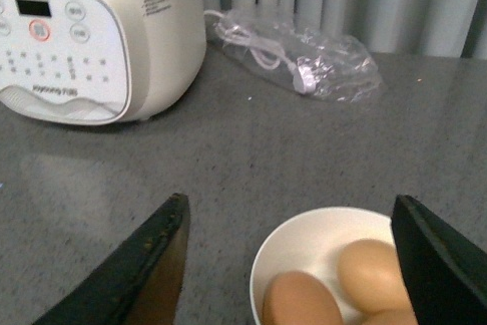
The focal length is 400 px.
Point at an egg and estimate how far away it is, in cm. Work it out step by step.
Position in the image: (302, 314)
Opposite edges: (263, 311), (339, 311)
Size in the image = 339 - 263 = 76 px
True size ≈ 4.0 cm
Depth = focal length × true size / size in the image = 400 × 4.0 / 76 = 21.1 cm
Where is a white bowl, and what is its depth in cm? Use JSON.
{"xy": [308, 242], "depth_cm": 25.6}
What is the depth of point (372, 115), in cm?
45.4
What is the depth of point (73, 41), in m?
0.34
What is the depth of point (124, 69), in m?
0.35
